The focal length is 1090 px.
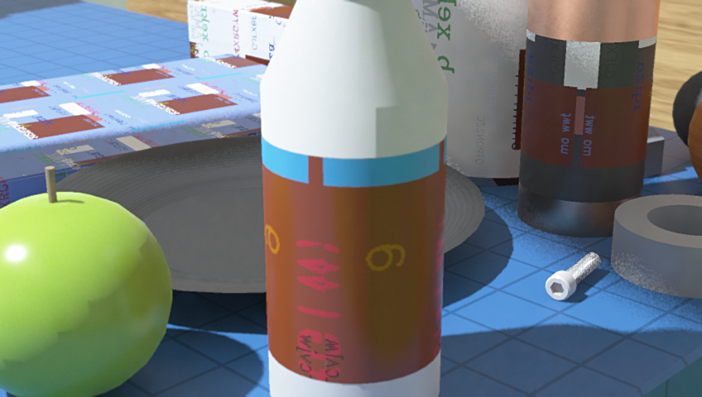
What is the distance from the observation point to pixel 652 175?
51.0cm

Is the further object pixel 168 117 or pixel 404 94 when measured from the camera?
pixel 168 117

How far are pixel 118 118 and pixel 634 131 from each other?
26.1 centimetres

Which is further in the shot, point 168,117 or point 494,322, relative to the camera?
point 168,117

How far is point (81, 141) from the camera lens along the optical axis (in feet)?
1.692

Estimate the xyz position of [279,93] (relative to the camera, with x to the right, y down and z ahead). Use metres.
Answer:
(-0.018, -0.027, 0.281)

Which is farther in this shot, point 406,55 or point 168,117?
point 168,117

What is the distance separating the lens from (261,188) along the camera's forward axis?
0.483 metres

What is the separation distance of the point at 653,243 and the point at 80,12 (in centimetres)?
64.3

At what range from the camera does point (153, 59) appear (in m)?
0.743

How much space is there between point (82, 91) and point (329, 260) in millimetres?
358

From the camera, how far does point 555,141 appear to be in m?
0.430

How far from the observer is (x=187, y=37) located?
0.813 metres

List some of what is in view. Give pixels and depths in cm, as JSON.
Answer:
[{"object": "bolt", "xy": [570, 278], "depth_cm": 38.1}]

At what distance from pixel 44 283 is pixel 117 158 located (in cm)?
20.0

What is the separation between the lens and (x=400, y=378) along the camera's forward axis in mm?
301

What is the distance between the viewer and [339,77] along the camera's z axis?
10.74 inches

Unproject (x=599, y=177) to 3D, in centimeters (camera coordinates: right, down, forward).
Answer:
(9.7, -0.8, 42.9)
